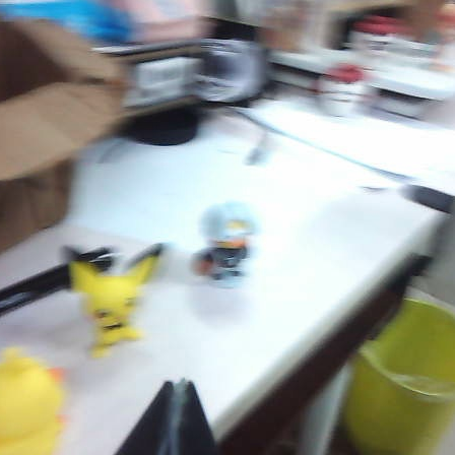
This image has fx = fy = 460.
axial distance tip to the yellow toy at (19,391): 81 mm
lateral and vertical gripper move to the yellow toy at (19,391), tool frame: 86 mm left / 96 mm down
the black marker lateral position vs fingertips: 123 mm left
